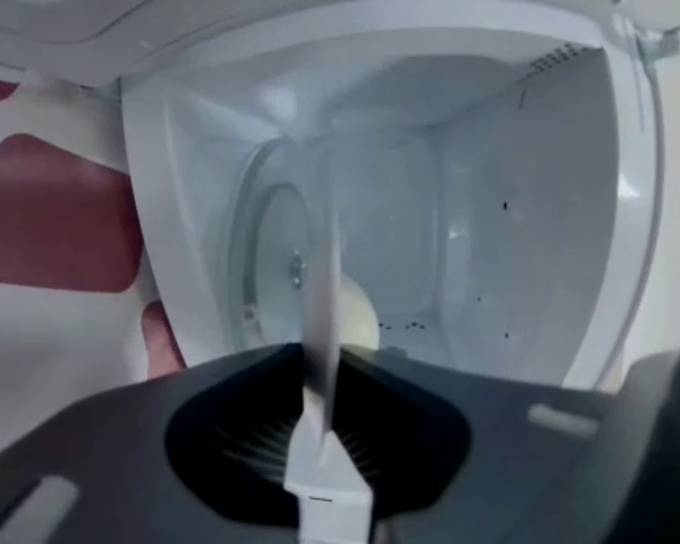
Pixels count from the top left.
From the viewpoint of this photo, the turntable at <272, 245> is one hundred eighty-seven millimetres away.
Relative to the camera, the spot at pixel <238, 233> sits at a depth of one hundred thirty-eight millimetres.
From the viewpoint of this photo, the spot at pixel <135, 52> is forty-three millimetres away.
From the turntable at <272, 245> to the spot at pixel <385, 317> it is two hundred sixty-five millimetres.
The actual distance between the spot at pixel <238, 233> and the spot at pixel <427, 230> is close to two hundred eighty-four millimetres.
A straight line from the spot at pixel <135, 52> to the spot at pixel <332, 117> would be two hundred thirty-four millimetres long.
